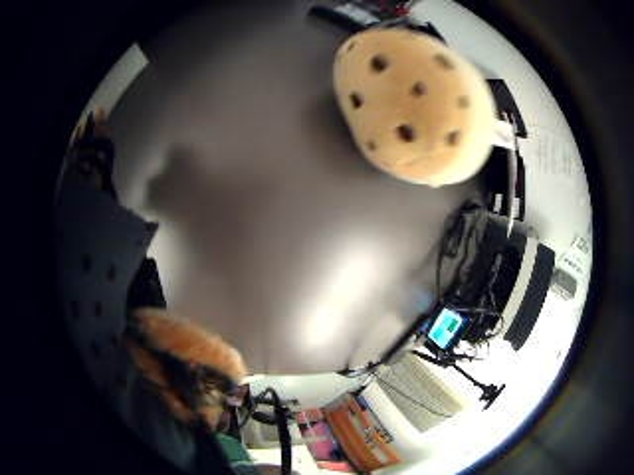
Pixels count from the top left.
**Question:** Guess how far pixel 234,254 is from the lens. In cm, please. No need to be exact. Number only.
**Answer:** 10

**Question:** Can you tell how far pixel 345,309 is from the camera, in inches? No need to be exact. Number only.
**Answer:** 6

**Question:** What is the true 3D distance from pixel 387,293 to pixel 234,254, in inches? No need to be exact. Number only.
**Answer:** 7

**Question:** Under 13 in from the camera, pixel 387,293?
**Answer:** yes

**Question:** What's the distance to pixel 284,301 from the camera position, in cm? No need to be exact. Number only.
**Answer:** 13

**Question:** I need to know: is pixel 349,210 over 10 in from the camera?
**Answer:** no

